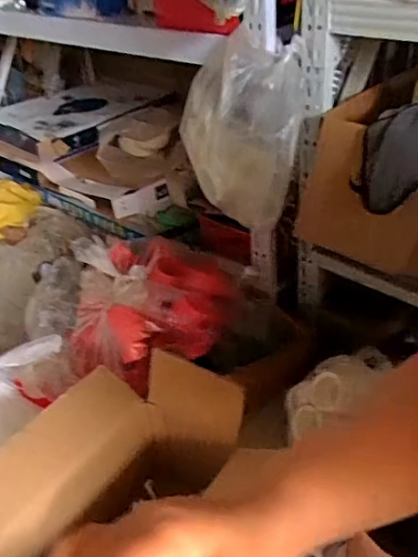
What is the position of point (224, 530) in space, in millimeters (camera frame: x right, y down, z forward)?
(7, 116, 235)

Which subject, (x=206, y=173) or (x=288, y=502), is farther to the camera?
(x=206, y=173)

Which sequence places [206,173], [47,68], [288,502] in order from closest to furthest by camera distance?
1. [288,502]
2. [206,173]
3. [47,68]

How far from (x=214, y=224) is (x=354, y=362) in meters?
0.475

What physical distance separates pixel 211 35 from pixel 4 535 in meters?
0.821

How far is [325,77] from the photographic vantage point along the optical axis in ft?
2.868

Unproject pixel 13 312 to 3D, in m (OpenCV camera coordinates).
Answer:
(-0.478, 0.087, 1.294)

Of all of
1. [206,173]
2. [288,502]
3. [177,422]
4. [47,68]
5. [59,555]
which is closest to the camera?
[59,555]

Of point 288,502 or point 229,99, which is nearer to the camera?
point 288,502

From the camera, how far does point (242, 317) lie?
103.8 cm

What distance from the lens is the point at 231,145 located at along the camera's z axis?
84.4cm

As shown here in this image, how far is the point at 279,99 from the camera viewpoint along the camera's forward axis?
84.7 cm

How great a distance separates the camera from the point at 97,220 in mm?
1513

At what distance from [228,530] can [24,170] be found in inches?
65.20

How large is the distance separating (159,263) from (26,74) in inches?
52.15

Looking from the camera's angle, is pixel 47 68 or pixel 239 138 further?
pixel 47 68

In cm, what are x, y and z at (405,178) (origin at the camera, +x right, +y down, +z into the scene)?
(27.8, -14.0, 73.1)

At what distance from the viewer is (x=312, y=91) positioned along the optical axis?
88.6cm

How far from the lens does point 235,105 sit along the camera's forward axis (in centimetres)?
85.7

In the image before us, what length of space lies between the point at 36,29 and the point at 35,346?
0.759m

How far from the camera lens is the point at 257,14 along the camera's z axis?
0.798 meters

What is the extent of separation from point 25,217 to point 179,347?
0.922 m

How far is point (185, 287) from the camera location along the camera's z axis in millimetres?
953
